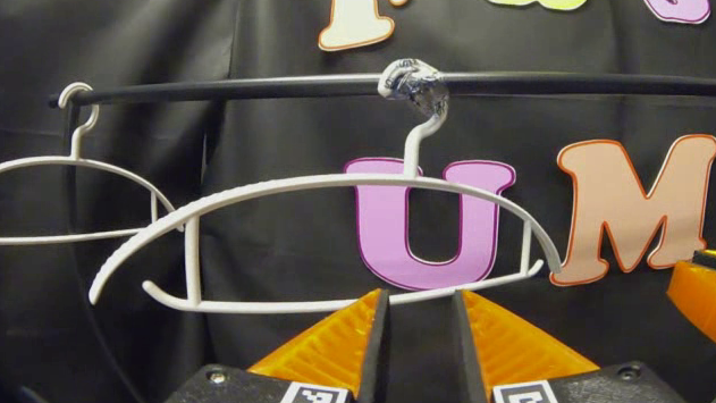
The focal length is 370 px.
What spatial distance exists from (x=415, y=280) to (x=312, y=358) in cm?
56.5

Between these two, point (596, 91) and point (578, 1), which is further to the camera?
point (578, 1)

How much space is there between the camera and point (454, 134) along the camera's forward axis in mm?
594

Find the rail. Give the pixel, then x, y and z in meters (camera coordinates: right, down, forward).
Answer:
(604, 83), at (0.166, -0.084, 0.191)

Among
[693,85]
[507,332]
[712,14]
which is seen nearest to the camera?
[507,332]

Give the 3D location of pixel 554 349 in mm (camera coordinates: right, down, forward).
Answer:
(58, 58, 96)

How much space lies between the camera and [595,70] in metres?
0.497

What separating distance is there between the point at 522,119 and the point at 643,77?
0.378 meters

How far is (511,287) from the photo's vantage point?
1.944 ft

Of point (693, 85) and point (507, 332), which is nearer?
point (507, 332)

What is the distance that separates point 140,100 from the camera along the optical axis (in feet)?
0.880

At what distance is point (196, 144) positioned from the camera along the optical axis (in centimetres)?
73.3

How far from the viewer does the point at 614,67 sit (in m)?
0.485

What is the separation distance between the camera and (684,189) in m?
0.436

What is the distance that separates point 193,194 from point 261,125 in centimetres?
23.3

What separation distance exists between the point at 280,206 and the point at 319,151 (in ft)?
0.487

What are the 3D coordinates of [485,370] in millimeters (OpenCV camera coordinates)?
(34, 60, 93)

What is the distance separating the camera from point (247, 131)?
0.749 m
